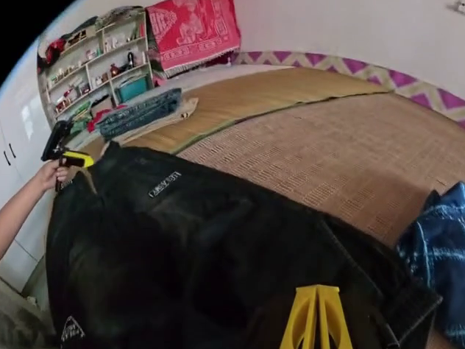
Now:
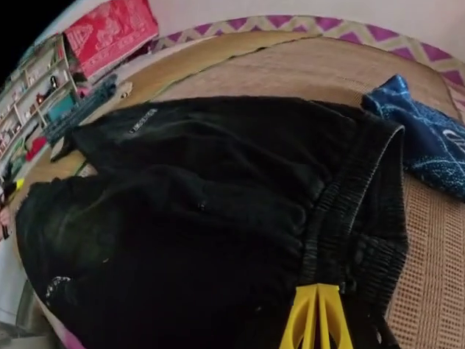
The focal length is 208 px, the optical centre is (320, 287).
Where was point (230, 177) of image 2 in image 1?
[247, 322]
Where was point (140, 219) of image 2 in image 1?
[156, 333]
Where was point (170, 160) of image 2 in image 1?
[193, 266]
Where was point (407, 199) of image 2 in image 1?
out of view
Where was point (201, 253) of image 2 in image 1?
out of view
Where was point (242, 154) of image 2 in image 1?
[264, 294]
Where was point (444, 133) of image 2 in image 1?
out of view
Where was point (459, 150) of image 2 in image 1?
out of view
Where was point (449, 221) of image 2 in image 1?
out of view
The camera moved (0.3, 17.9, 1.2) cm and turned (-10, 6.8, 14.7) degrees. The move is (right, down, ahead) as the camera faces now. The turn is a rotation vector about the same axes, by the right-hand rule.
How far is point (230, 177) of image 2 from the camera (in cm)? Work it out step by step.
Match in image 1: (247, 322)
Lens distortion: too large to triangulate
Estimated depth ≈ 24.8 cm
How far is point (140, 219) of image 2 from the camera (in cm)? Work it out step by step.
Match in image 1: (156, 333)
Lens distortion: too large to triangulate
Estimated depth ≈ 21.3 cm
